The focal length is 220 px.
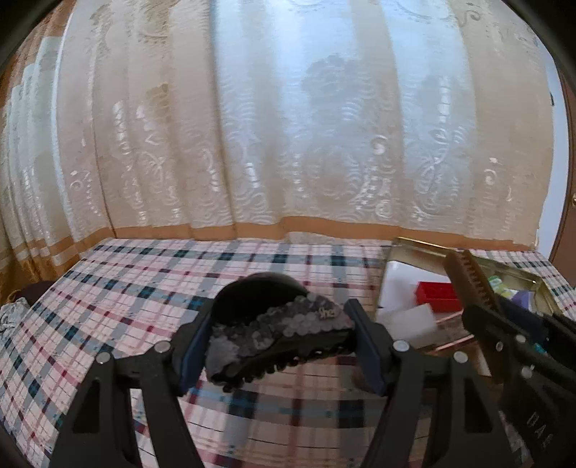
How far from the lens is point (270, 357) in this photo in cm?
8.3

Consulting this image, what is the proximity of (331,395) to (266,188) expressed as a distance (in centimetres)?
28.4

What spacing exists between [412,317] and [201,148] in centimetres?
34.6

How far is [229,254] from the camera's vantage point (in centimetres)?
34.6

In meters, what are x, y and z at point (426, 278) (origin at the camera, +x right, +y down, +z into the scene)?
(0.200, 0.044, 0.255)

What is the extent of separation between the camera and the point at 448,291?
20.0 centimetres

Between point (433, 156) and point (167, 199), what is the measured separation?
1.517ft

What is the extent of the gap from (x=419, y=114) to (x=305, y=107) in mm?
178

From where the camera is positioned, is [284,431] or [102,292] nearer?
[284,431]

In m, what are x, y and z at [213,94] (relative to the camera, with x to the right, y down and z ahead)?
(-0.100, -0.221, 0.254)

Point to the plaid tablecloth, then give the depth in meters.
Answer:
[144,288], 0.264 meters

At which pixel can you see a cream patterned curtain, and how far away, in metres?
(288,126), 0.306 metres

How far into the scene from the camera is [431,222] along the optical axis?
0.32 meters

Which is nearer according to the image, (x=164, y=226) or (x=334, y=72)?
(x=334, y=72)

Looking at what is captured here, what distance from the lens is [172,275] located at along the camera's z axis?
11.55 inches

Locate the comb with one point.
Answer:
(472, 284)

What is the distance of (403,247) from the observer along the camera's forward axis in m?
0.27

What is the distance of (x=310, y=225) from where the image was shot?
37.6cm

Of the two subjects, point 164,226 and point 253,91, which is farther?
point 164,226

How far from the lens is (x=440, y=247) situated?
248 millimetres
